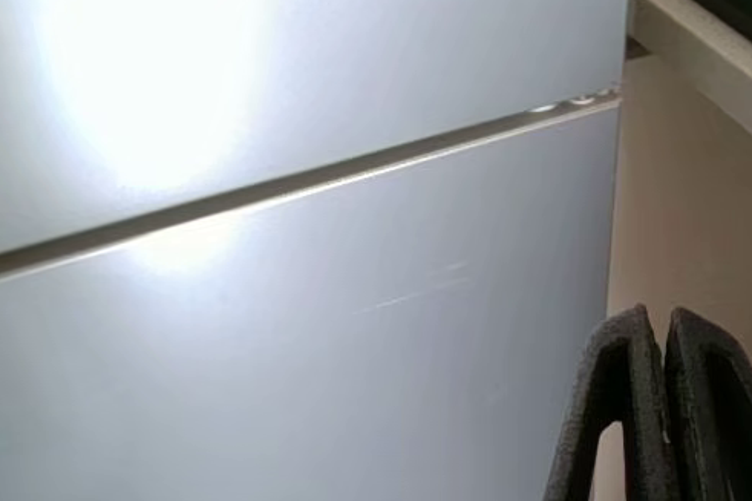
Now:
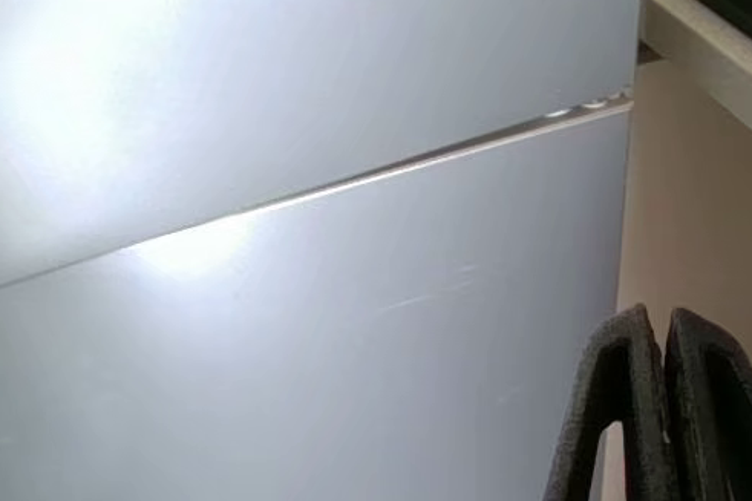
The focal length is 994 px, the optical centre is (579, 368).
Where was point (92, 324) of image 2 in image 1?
[77, 325]
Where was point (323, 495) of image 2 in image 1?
[314, 495]
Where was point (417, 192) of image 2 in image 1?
[405, 190]
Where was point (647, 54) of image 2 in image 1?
[635, 49]
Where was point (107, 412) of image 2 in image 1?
[94, 415]
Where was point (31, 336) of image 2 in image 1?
[15, 338]
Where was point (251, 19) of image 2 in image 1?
[235, 16]
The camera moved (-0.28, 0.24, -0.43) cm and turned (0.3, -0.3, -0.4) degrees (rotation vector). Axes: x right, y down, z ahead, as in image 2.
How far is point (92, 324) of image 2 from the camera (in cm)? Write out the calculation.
In image 1: (77, 325)
Lens distortion: small
Without the rotation = (77, 325) rotated by (-0.3, 0.3, 0.4) degrees = (84, 327)
Parallax in x = 84 - 92 = -8 px, too small to triangulate
Depth ≈ 65.7 cm
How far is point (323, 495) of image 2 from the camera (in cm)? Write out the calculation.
In image 1: (314, 495)
Lens distortion: small
Without the rotation = (314, 495) rotated by (-0.3, 0.3, 0.4) degrees = (318, 498)
Parallax in x = 318 - 323 = -5 px, too small to triangulate
Depth ≈ 87.6 cm
